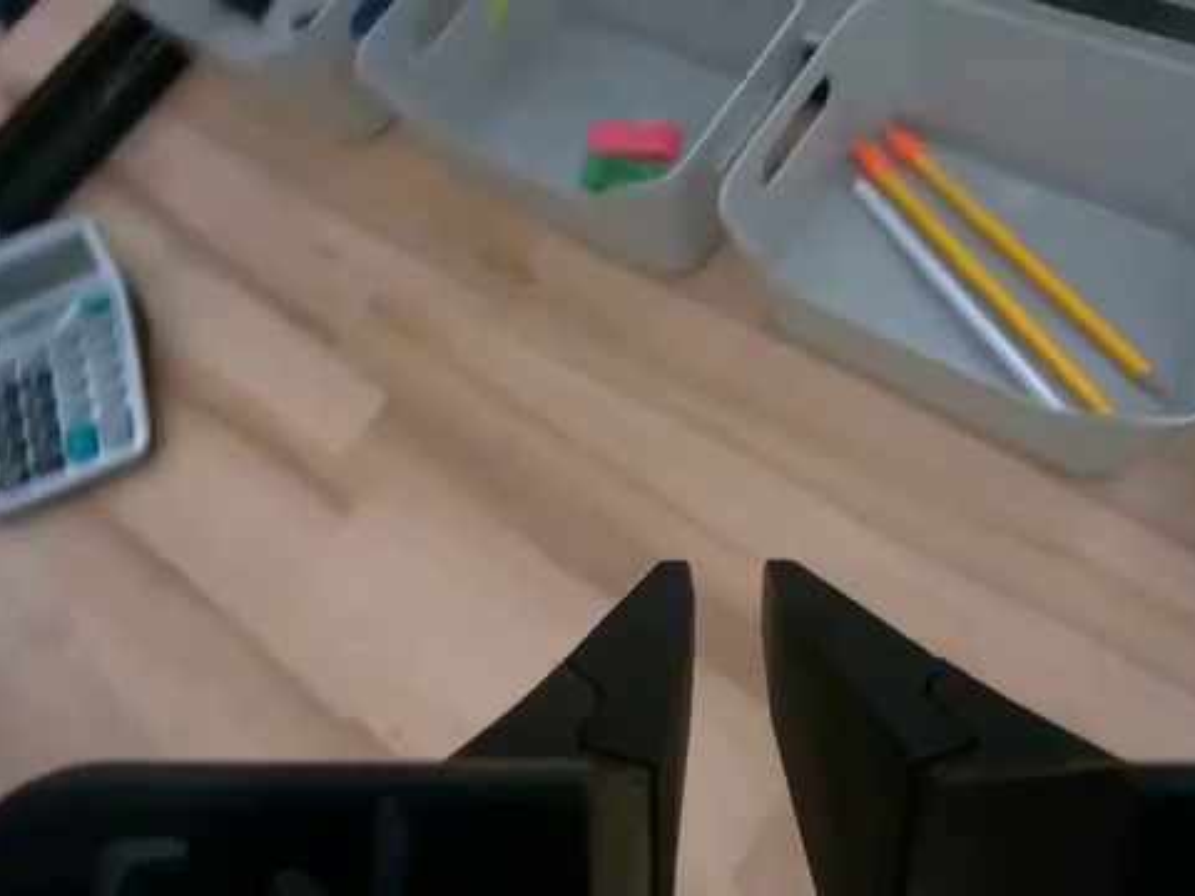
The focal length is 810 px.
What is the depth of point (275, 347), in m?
0.452
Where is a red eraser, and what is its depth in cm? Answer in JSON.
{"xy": [648, 140], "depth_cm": 43.3}
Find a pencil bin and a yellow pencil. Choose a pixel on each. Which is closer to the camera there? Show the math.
Pencil bin: pixel (1161, 172), depth ≈ 33.7 cm
Yellow pencil: pixel (907, 148), depth ≈ 39.4 cm
Depths: 33.7 < 39.4
Closer: pencil bin
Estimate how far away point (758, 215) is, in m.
0.356
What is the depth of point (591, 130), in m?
0.451
